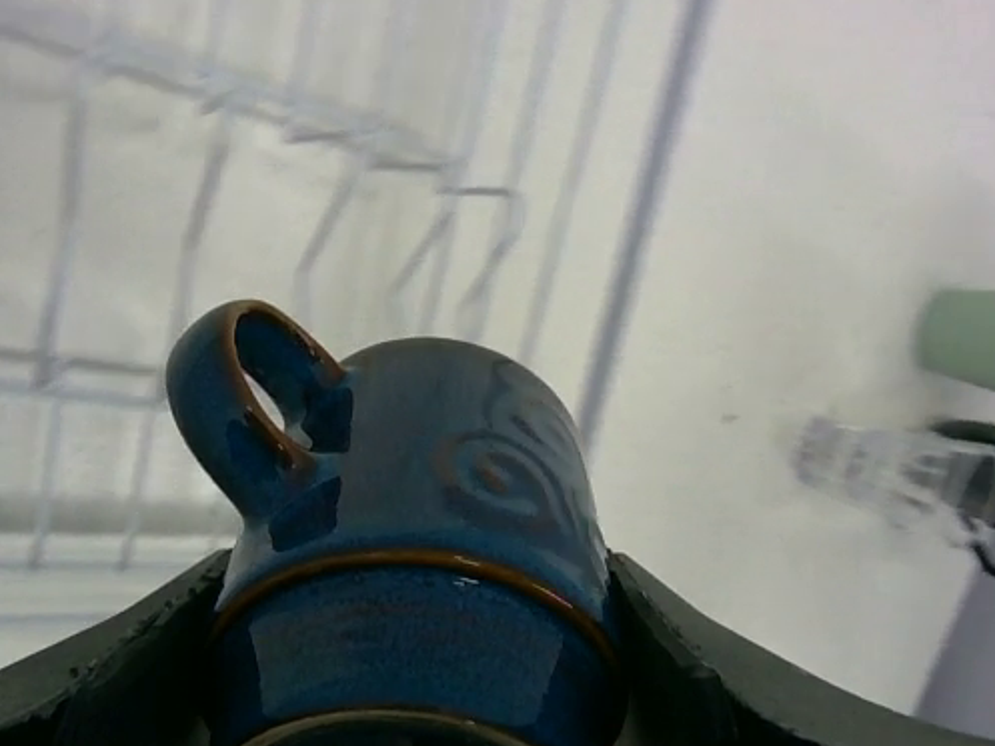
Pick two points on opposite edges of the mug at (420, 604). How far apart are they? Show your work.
Actual span ~ 5.8 cm
Opposite edges: (214, 624), (607, 587)
Span in pixels = sqrt((607 - 214)**2 + (624 - 587)**2) = 395 px
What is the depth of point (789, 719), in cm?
6.9
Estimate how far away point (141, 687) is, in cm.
9.7
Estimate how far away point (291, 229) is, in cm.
30.1
